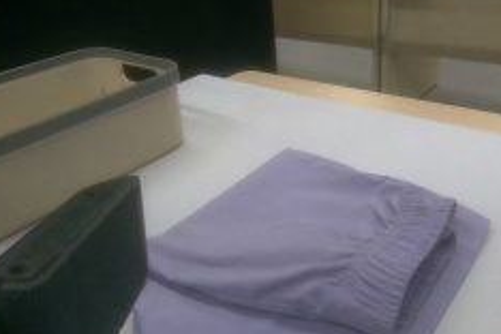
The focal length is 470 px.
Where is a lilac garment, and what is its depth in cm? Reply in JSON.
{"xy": [309, 247], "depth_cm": 30.3}
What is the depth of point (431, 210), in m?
0.324
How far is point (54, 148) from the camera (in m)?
0.404
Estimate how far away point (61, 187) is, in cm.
42.3
